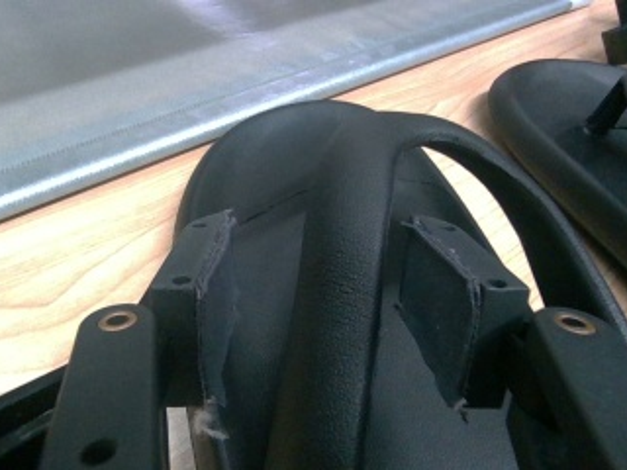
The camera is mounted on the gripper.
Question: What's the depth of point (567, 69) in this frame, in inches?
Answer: 9.6

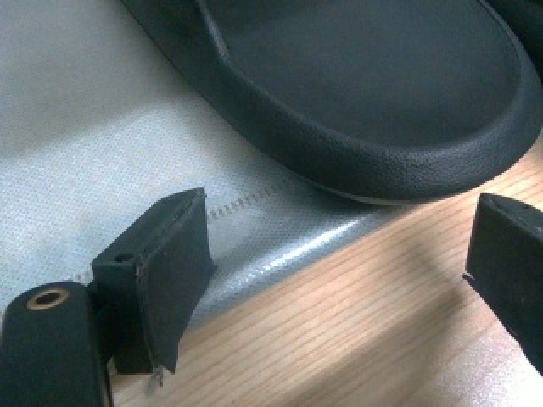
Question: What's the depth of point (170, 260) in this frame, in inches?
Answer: 2.9

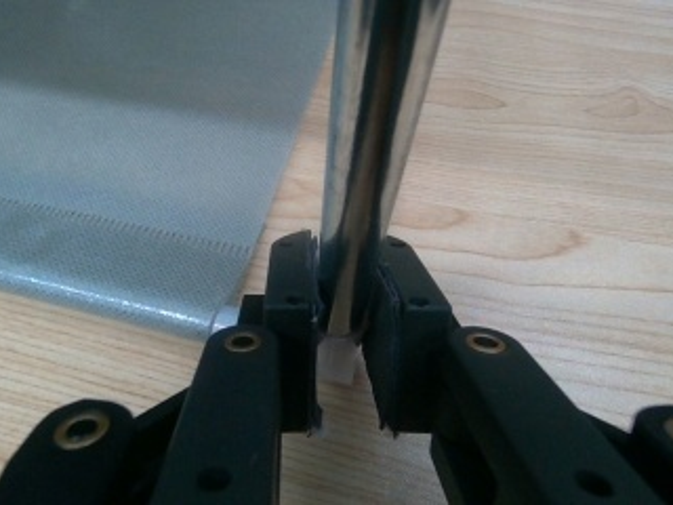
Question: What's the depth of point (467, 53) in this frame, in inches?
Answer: 7.7

